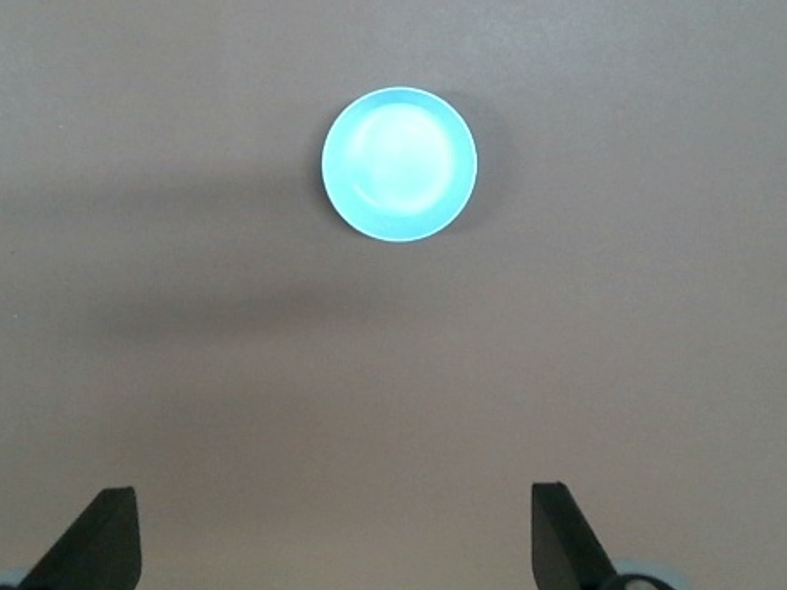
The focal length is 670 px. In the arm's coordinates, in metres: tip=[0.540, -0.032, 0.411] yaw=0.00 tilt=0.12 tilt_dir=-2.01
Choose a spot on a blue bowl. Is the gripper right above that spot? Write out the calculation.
Blue bowl: pixel (400, 167)
Going straight down, the gripper lands at: (385, 218)
Error right in the picture ≈ 0.013 m
Error up in the picture ≈ 0.041 m
Picture right, in the arm's axes = (cos(yaw), sin(yaw)) = (cos(0.00), sin(0.00)) = (1.000, 0.000)
Picture up, in the arm's axes = (-sin(yaw), cos(yaw)) = (0.000, 1.000)
Move = error right × picture right + error up × picture up = 0.013 × (1.000, 0.000) + 0.041 × (0.000, 1.000) = (0.013, 0.041) m
New position = tip + move = (0.540, -0.032) + (0.013, 0.041) = (0.553, 0.009) m
Distance to move = √(0.013² + 0.041²) = 0.043 m
Lined up (within 0.02 m)? 0.043 ≥ 0.02, so no
